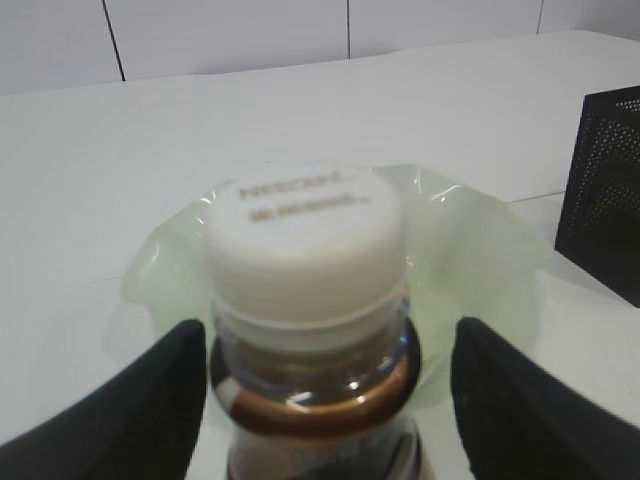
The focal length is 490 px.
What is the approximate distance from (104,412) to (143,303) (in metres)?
0.181

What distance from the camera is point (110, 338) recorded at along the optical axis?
0.292m

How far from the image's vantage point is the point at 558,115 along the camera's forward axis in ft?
1.884

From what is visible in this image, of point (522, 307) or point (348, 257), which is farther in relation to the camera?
point (522, 307)

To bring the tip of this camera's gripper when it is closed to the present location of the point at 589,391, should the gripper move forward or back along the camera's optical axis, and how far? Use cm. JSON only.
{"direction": "forward", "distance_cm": 12.0}

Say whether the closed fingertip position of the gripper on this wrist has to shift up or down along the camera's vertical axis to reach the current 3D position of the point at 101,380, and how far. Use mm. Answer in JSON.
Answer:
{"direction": "down", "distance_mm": 52}

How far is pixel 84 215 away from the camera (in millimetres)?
425

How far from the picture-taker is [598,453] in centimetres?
6.6

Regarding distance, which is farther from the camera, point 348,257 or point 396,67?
point 396,67

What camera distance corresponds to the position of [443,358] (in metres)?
0.253

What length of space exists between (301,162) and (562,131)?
28.3cm

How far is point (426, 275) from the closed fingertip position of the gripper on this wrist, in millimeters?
202

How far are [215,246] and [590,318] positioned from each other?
278 millimetres

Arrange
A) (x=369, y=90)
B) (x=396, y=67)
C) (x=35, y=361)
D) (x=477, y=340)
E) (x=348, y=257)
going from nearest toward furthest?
(x=348, y=257), (x=477, y=340), (x=35, y=361), (x=369, y=90), (x=396, y=67)

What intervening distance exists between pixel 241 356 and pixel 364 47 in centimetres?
88.7

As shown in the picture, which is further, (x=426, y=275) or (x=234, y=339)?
(x=426, y=275)

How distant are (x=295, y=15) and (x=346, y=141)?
0.394 meters

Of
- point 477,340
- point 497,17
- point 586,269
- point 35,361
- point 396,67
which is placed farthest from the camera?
point 497,17

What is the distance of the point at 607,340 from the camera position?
10.57 inches

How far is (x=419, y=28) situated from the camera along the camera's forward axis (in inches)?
35.39

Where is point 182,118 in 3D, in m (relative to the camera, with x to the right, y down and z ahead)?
(-0.180, -0.136, 0.640)

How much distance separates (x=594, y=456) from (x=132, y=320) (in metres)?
0.285

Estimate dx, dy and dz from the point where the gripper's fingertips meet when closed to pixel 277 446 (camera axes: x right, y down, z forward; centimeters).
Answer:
(-0.9, 0.3, -4.4)

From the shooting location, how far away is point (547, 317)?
0.287m

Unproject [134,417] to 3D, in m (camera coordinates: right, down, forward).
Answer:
(-0.029, 0.030, 0.077)

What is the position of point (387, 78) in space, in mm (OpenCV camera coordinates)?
(102, -221, 752)

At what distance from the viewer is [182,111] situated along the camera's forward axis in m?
0.665
